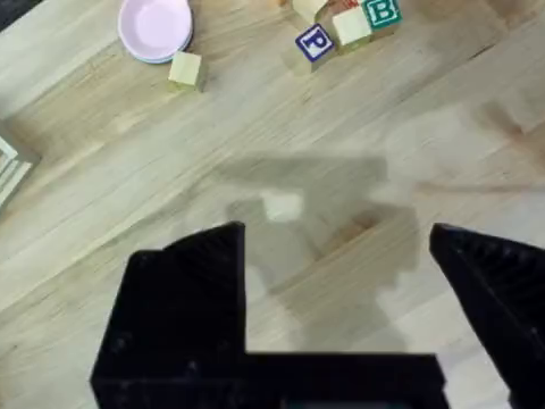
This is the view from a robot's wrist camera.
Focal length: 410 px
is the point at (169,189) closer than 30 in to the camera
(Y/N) Y.
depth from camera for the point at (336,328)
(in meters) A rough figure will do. 0.43
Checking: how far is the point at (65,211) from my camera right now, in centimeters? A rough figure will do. 45
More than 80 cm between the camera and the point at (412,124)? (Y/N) N.
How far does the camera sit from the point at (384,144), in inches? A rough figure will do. 17
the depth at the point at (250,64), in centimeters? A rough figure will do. 44
